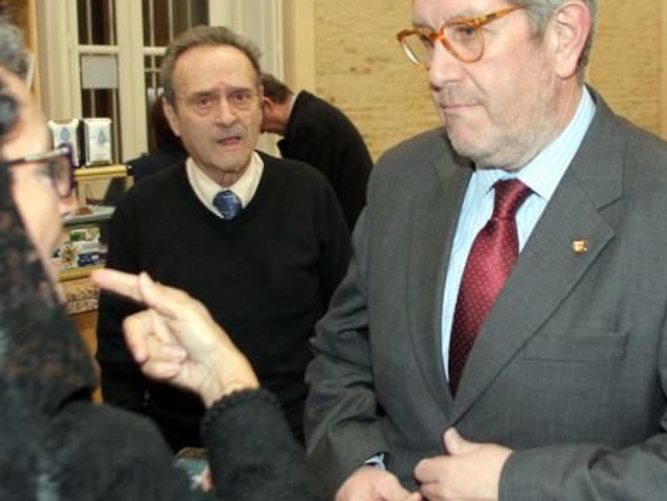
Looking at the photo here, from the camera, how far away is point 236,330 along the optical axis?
286 cm

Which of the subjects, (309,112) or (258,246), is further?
(309,112)

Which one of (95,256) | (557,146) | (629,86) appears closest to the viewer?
(557,146)

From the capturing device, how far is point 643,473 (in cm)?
147

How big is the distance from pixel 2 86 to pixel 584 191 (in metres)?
0.90

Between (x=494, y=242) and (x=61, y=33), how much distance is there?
15.1 feet

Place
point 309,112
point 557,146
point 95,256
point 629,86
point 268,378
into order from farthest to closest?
point 629,86
point 309,112
point 95,256
point 268,378
point 557,146

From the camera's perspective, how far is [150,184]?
305 centimetres

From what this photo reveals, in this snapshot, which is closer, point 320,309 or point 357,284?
point 357,284

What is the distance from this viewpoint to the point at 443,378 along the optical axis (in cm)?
172

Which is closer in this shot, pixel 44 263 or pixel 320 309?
pixel 44 263

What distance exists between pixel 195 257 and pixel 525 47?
56.2 inches

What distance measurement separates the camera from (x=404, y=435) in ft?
5.87

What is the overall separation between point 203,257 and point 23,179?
177cm

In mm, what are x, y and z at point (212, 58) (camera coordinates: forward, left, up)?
(3164, 339, 541)

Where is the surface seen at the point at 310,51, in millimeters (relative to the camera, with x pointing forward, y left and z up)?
(7500, 146, 1340)

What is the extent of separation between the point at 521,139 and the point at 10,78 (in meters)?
0.85

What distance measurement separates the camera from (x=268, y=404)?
1316 millimetres

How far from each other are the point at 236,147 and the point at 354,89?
517 cm

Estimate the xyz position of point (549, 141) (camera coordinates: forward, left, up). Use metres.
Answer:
(1.74, -0.34, 0.17)

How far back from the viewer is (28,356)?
973mm

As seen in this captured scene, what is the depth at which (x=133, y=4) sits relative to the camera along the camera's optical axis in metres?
6.85

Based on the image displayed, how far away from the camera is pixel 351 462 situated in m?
1.81
